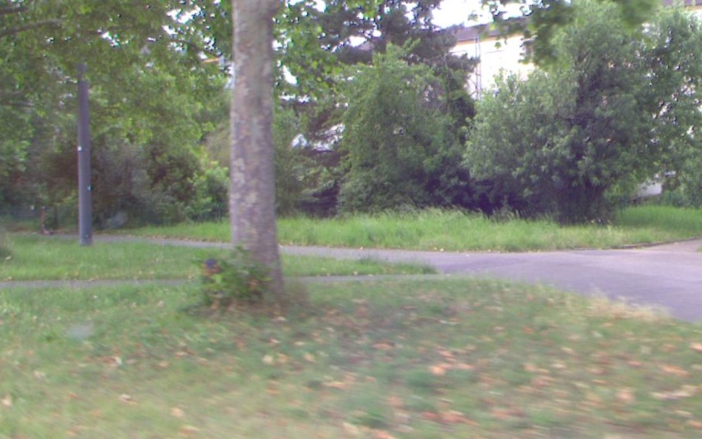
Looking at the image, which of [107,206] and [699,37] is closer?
[699,37]

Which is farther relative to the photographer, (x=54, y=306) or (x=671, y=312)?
(x=54, y=306)

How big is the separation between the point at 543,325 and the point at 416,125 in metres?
23.4

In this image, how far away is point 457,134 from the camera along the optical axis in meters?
33.9

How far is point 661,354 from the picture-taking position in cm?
740

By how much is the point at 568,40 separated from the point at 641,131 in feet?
12.5

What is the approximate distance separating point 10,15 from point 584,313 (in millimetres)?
15263

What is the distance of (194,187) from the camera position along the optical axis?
1623 inches

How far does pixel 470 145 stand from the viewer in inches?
1089

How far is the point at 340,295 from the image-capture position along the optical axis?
10.9 meters

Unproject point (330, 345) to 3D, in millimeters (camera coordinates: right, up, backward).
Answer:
(-163, -1092, -7482)

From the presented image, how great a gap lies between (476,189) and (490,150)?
3630mm

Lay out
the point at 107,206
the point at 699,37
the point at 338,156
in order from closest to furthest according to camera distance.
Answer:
1. the point at 699,37
2. the point at 107,206
3. the point at 338,156

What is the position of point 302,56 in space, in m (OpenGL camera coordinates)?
(-1.06, 3.60, -19.09)

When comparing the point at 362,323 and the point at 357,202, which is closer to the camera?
the point at 362,323

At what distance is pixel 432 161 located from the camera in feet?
104

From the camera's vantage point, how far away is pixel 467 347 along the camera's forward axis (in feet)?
24.8

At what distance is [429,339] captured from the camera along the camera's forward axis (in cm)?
813

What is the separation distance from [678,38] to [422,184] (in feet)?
36.2

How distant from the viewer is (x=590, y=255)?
19.1m

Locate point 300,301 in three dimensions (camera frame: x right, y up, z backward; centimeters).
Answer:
(-55, -90, -954)

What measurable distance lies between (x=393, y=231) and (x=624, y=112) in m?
8.76

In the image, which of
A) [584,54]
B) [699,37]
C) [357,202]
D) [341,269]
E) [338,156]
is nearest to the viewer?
[341,269]
